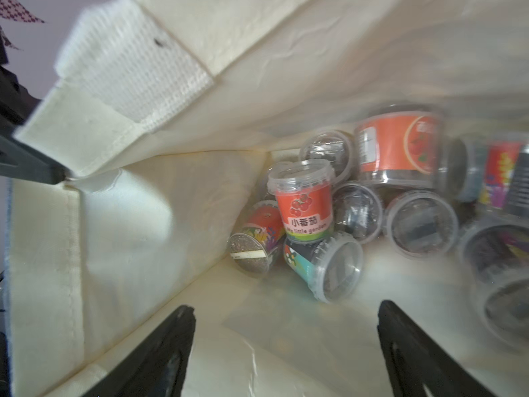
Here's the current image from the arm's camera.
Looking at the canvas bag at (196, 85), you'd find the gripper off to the right in this shot.
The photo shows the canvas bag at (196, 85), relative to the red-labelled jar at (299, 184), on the left.
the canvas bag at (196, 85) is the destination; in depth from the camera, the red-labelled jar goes closer
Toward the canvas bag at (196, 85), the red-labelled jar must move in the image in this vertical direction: up.
